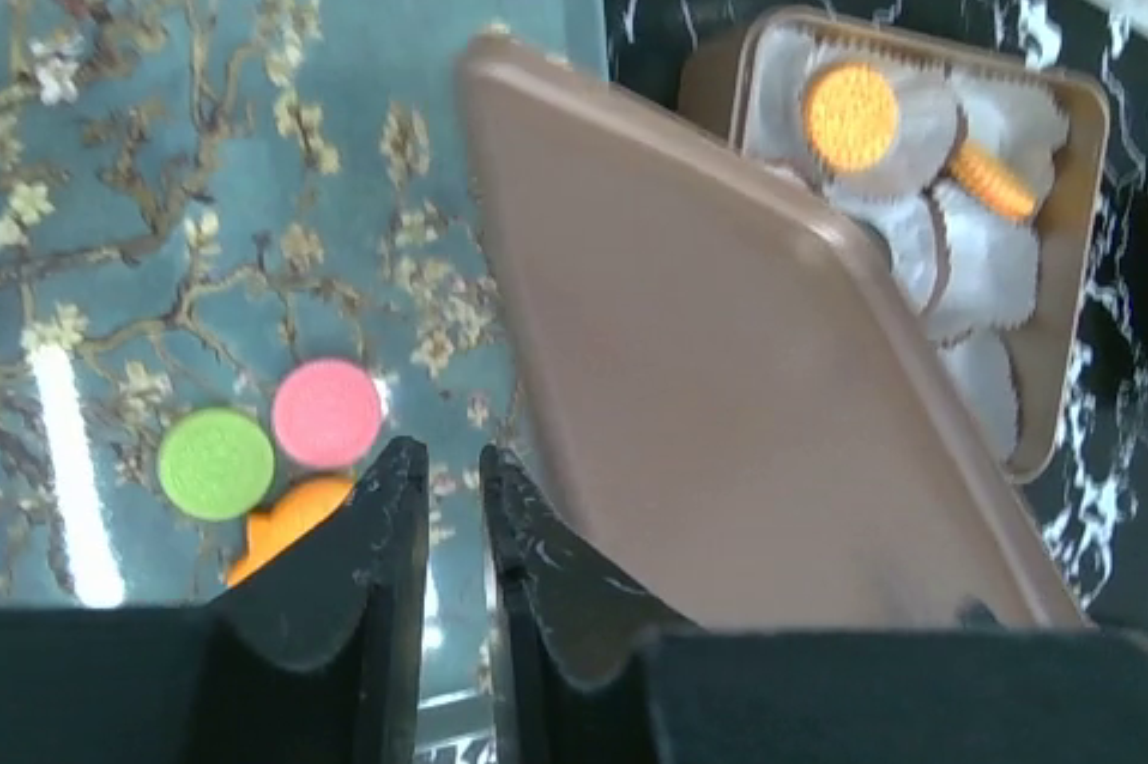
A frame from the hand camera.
Which thirds line could the green disc at (214, 451) reach without crossing the centre of the frame: left or right? Answer in JSON. -> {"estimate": "left"}
Suppose a robot must pull the pink disc at (327, 415), not push it, so it lines up with the image centre. Which side of the pink disc at (327, 415) should the gripper hold, right or left? Answer in JSON. -> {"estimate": "right"}
Does the right side of the frame lie nearer to the green disc at (214, 451) than the left side does? Answer in JSON. -> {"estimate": "no"}
Want the pink disc at (327, 415) farther from the image centre? Push it from which side, left or right? Answer in JSON. -> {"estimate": "right"}
